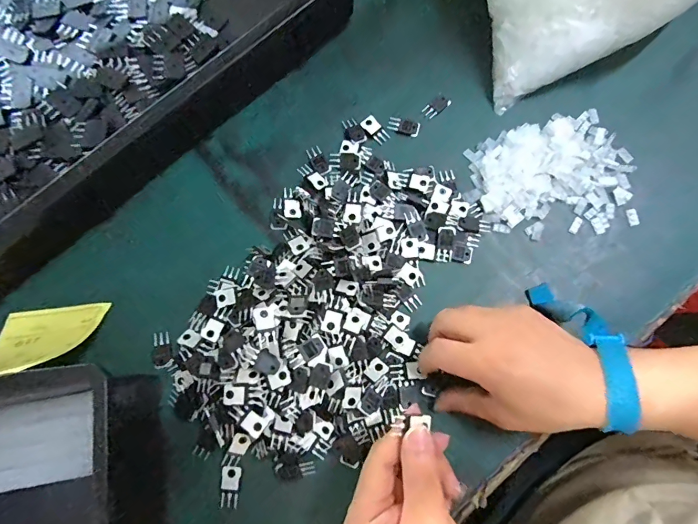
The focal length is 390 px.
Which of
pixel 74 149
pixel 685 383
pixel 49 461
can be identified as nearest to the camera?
pixel 685 383

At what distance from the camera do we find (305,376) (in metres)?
0.311

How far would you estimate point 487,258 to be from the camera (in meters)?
0.355

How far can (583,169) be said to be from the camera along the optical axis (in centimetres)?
36.7

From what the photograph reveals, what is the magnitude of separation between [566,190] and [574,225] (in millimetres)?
35

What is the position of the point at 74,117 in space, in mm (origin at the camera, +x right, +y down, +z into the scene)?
(-274, -145, 406)

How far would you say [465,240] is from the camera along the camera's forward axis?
0.359 m

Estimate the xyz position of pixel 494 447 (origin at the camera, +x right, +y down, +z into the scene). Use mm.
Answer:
(122, 154, 320)

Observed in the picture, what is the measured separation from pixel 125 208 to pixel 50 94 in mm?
150

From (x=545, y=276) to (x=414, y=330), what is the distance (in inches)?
5.02

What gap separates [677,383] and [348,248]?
26.4cm

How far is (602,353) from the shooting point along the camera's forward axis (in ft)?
0.914

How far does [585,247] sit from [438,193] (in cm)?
14.5

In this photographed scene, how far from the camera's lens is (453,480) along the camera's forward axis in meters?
0.268

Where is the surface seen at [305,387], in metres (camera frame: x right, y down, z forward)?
(-0.033, 0.099, 0.310)

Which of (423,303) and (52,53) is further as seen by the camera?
(52,53)

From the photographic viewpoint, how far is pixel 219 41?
42.0 centimetres

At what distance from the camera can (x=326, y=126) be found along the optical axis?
1.304 feet

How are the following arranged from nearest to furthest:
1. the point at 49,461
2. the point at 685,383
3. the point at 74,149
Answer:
the point at 685,383 → the point at 49,461 → the point at 74,149

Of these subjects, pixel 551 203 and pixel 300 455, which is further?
pixel 551 203

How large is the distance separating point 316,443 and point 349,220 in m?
0.189

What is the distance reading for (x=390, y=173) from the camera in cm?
37.4

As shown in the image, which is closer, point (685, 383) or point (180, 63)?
point (685, 383)
